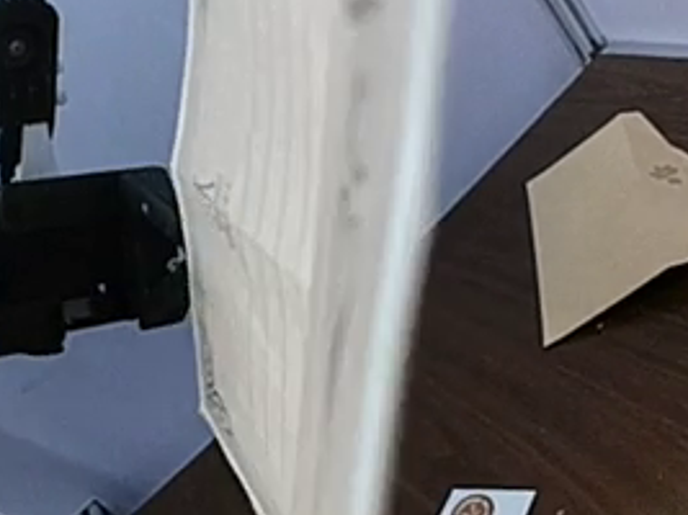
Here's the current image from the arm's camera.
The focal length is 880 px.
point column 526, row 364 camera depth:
625 millimeters
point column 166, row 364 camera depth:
819 millimeters
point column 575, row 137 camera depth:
805 millimeters
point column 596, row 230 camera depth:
672 millimeters
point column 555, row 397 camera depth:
583 millimeters
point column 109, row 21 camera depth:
740 millimeters
